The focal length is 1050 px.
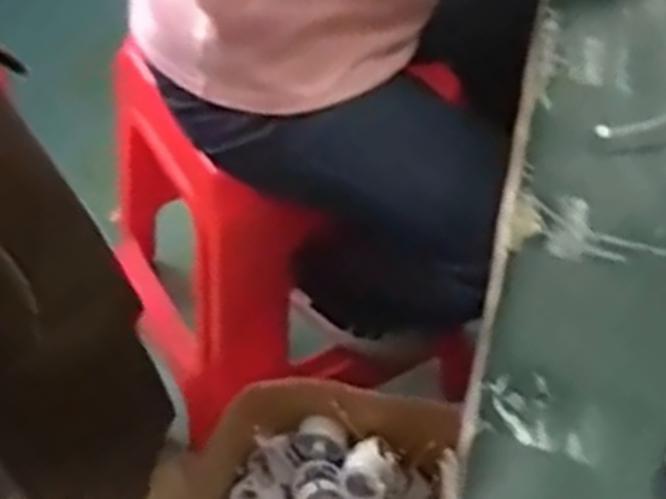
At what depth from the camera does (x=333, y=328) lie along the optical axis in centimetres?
118.8

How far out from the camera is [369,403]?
3.585 ft

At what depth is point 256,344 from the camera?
3.804ft

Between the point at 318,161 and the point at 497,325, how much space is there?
48.1cm

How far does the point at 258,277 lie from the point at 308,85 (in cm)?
28.4

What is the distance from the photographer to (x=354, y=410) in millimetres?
1095

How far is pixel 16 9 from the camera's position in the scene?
1967 mm

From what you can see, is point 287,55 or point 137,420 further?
point 137,420

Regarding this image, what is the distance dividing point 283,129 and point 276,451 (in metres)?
0.37

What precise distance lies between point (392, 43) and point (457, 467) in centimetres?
53.4

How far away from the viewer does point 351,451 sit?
3.591 ft

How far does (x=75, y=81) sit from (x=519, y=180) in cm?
152.6

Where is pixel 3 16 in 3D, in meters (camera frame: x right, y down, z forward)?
(-0.603, -0.429, 1.967)

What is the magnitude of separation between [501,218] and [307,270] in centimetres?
58.0

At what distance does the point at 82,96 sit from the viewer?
1951 millimetres

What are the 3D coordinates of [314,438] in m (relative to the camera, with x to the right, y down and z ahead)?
(-0.018, 0.200, 1.105)

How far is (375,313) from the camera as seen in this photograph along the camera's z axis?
45.72 inches

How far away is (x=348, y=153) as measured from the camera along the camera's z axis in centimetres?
96.0

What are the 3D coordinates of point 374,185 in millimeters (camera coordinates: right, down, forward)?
(41, -61, 1014)
